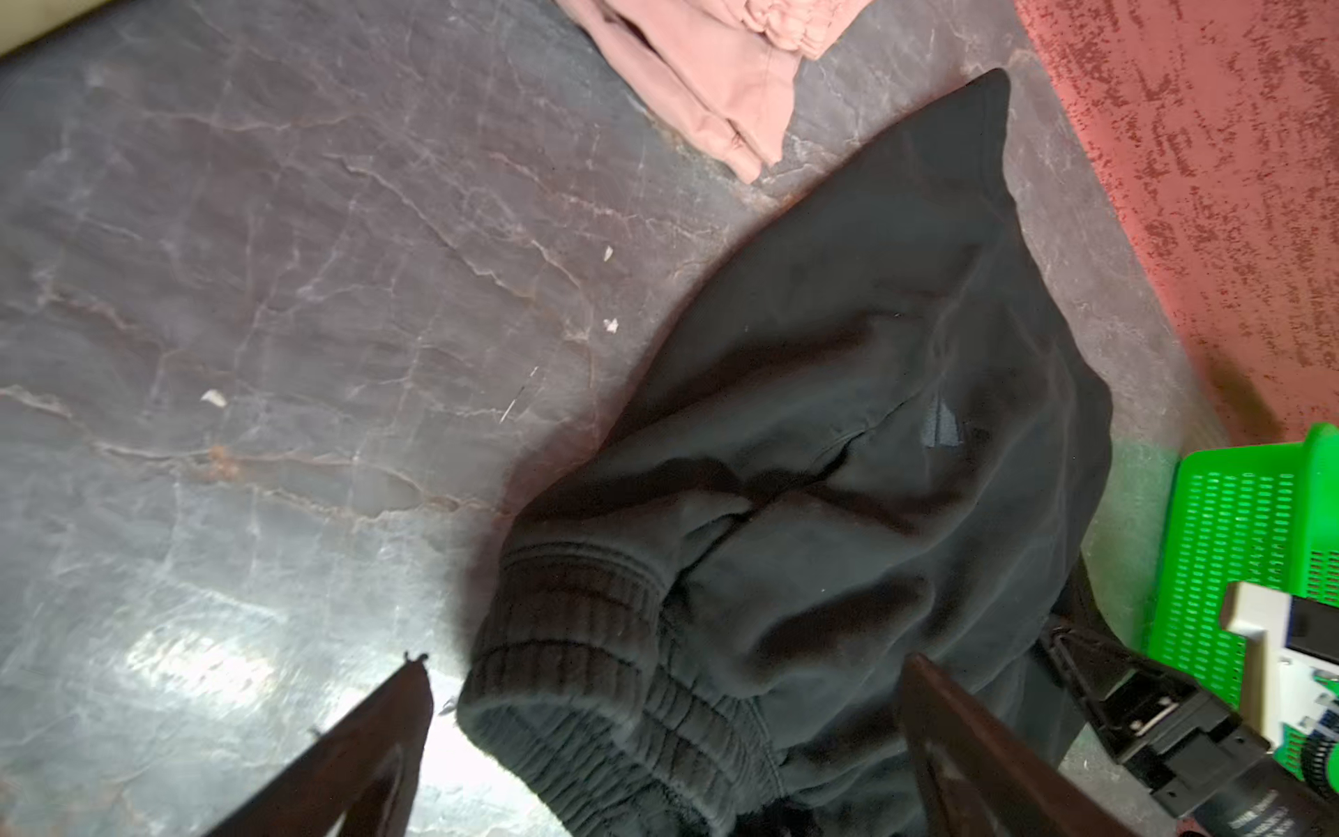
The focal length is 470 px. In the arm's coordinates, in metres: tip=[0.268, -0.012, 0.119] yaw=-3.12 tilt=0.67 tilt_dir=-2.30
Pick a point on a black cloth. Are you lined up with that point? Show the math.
Black cloth: at (830, 507)
Spot straight below the gripper: (550, 573)
Error right in the picture ≈ 0.139 m
Error up in the picture ≈ 0.009 m
Picture right, in the arm's axes = (cos(yaw), sin(yaw)) = (cos(-3.12), sin(-3.12)) = (-1.000, -0.022)
Picture up, in the arm's axes = (-sin(yaw), cos(yaw)) = (0.022, -1.000)
Move = error right × picture right + error up × picture up = 0.139 × (-1.000, -0.022) + 0.009 × (0.022, -1.000) = (-0.139, -0.012) m
Target = tip + move = (0.268, -0.012) + (-0.139, -0.012) = (0.129, -0.024) m
Distance to move = √((-0.139)² + (-0.012)²) = 0.140 m
Lined up (within 0.02 m)? 0.140 ≥ 0.02, so no
